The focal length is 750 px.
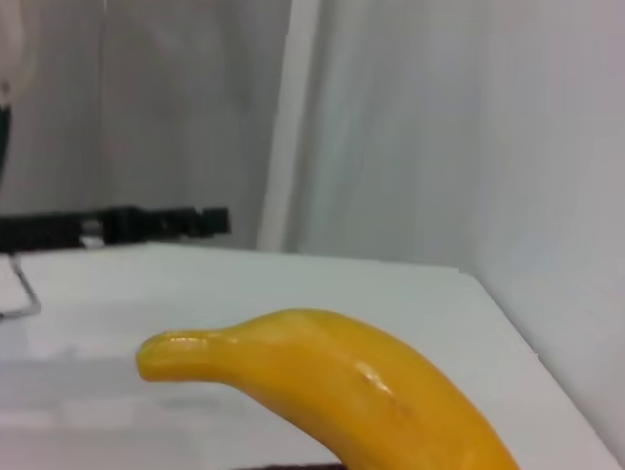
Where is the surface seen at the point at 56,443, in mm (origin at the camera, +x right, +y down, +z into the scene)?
(-171, 139, 501)

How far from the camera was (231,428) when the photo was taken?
55.1 cm

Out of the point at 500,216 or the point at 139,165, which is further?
the point at 139,165

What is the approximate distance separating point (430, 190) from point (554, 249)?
274mm

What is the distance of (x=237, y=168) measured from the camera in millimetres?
1324

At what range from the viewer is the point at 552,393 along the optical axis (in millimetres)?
680

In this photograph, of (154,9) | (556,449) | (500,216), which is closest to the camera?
(556,449)

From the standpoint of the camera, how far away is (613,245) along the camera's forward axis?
648 mm

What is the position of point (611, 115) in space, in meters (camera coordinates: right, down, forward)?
(0.259, -0.103, 0.661)

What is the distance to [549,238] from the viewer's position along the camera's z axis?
2.422ft

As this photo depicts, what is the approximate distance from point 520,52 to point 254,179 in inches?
24.96

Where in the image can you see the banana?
(399, 417)

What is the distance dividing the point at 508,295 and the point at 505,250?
0.159ft

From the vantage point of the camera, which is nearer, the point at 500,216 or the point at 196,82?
the point at 500,216

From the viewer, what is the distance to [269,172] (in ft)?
4.450

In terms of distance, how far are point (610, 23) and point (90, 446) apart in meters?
0.551

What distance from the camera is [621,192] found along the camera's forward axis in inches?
25.26

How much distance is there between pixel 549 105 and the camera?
0.752 meters
